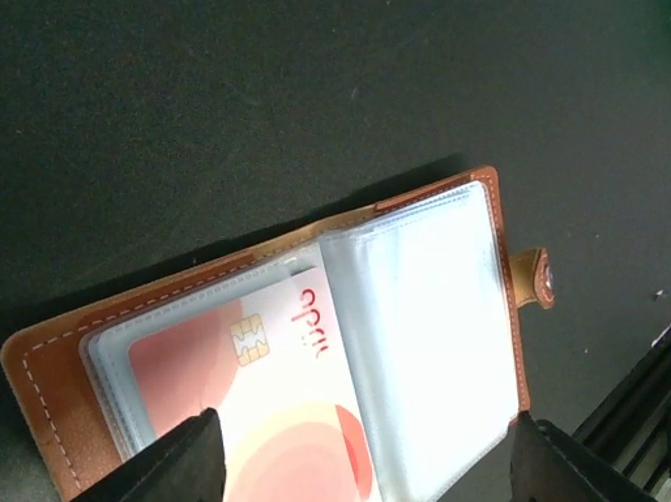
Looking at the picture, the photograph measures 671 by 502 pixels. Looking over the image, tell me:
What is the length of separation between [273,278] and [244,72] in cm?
5.5

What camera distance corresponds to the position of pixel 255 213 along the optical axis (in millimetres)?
140

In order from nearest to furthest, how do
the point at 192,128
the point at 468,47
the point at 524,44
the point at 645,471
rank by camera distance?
1. the point at 192,128
2. the point at 468,47
3. the point at 524,44
4. the point at 645,471

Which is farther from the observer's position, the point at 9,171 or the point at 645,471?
the point at 645,471

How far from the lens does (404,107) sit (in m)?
0.17

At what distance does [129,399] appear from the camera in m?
0.11

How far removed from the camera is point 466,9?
0.19 m

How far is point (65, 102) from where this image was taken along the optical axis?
0.11m

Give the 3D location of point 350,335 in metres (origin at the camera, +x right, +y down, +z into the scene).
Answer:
(0.004, 0.025, 0.148)

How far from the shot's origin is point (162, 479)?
6.9 centimetres

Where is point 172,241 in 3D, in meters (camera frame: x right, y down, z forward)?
(-0.039, -0.002, 0.127)

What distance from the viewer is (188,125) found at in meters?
0.13

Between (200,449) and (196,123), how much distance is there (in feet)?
0.26

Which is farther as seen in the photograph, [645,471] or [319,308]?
[645,471]

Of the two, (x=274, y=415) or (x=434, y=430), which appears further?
(x=434, y=430)

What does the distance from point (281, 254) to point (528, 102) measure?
0.462ft

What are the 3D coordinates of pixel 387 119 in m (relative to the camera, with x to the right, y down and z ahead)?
(0.017, -0.043, 0.168)

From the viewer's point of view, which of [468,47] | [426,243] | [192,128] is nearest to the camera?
[192,128]

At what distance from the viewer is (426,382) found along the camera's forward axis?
6.49 inches

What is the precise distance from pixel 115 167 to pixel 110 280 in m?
0.03

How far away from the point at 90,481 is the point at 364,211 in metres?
0.10

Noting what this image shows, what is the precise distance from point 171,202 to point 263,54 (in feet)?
0.16

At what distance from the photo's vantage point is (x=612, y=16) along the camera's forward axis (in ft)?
0.86
